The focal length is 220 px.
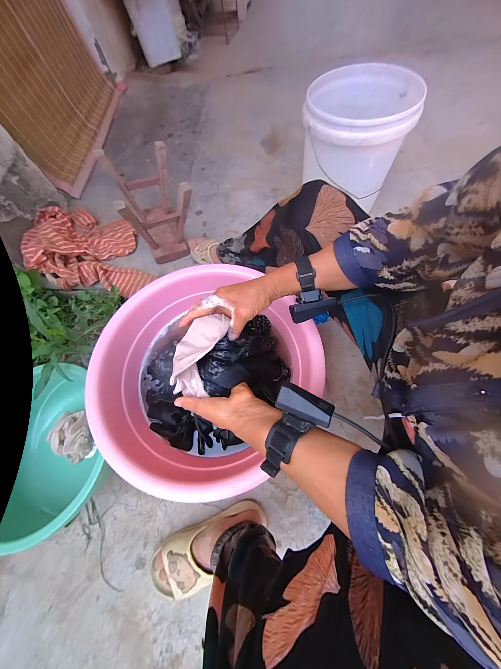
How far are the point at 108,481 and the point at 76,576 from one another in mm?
176

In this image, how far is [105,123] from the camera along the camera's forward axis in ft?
3.457

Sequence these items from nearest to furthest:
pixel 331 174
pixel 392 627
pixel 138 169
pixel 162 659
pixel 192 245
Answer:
pixel 392 627, pixel 162 659, pixel 331 174, pixel 192 245, pixel 138 169

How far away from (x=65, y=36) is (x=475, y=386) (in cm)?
168.3

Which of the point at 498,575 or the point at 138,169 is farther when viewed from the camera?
the point at 138,169

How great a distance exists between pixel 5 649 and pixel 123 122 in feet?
5.832

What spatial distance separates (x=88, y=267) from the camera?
2.393 feet

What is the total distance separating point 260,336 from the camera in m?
0.583

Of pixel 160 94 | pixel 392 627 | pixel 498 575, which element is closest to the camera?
pixel 498 575

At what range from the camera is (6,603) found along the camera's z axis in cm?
47.1

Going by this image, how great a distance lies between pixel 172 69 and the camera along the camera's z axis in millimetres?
1316

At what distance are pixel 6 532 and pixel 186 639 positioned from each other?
41.7 cm

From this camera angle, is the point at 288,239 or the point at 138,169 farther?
the point at 138,169

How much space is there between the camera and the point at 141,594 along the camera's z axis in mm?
468

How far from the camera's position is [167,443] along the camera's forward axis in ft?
1.668

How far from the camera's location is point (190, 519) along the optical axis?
1.673ft

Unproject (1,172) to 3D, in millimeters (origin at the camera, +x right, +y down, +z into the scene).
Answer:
(-724, -471, 646)

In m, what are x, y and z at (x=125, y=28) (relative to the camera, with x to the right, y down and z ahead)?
(-0.625, -1.531, 1.114)

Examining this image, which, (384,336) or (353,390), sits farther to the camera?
(353,390)

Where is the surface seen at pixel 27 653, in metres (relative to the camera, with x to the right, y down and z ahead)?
(-0.447, 0.639, 0.445)

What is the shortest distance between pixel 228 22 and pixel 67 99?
1.557m

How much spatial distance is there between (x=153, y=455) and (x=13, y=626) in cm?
47.0

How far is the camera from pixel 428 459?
245 mm
